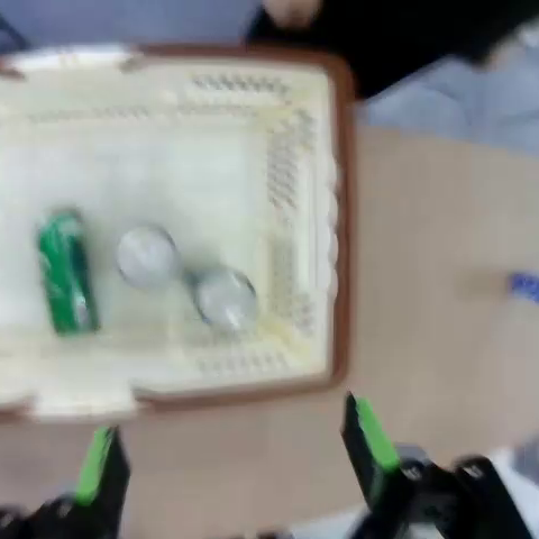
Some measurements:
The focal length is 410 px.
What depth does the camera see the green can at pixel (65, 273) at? 0.379 meters
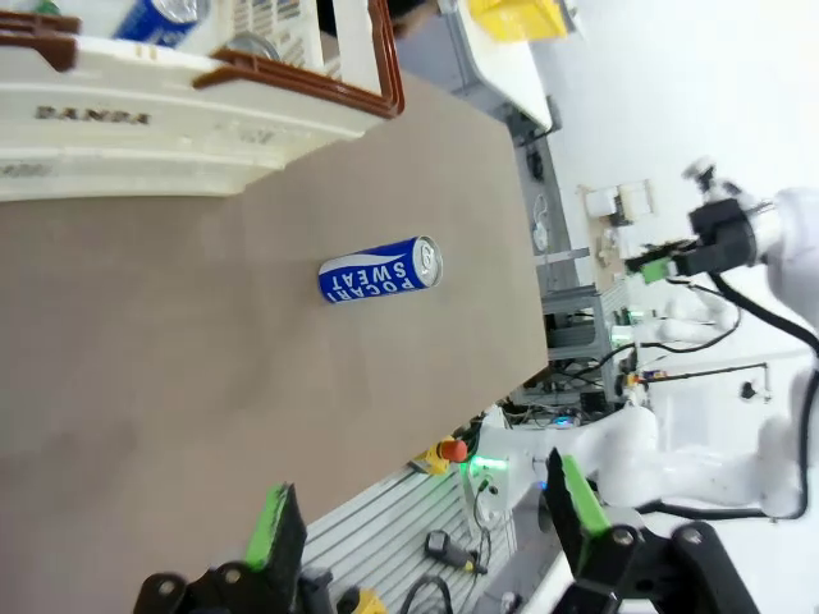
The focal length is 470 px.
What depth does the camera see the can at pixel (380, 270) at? 0.449 meters
